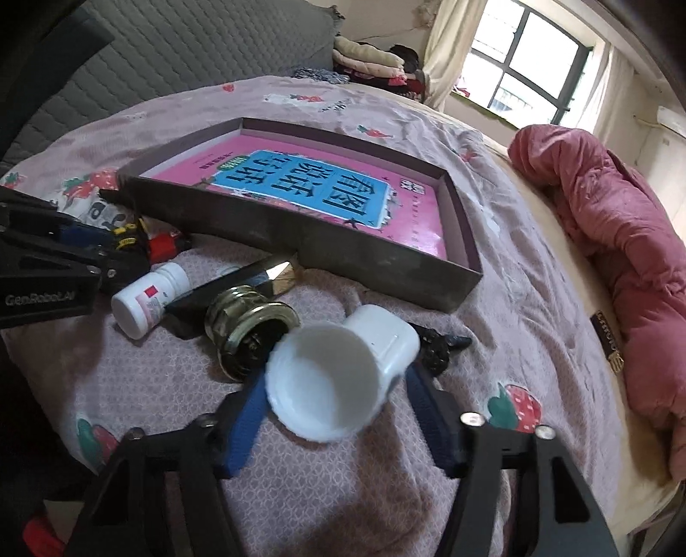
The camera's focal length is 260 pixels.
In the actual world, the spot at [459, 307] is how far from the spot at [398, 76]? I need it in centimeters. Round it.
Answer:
196 cm
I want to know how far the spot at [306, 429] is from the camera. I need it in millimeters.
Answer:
102 mm
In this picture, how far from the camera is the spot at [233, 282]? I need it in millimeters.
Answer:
137 mm
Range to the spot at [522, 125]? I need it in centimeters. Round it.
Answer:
200 cm
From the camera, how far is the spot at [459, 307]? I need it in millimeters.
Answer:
180 mm
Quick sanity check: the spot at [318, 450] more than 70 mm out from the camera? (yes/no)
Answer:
yes
